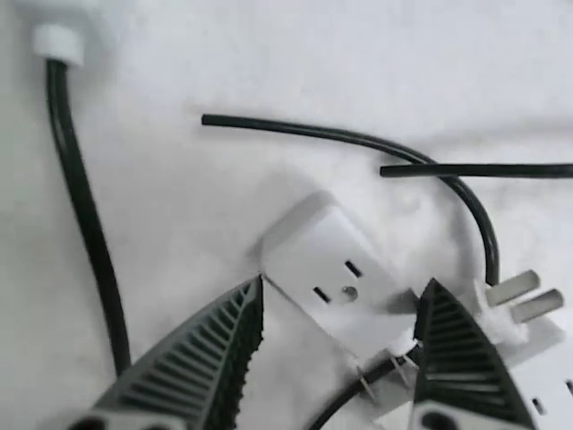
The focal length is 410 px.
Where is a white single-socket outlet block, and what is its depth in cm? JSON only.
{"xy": [322, 263], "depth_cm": 12.2}
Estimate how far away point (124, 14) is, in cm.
10.1
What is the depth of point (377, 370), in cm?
14.2
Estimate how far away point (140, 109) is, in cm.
10.8
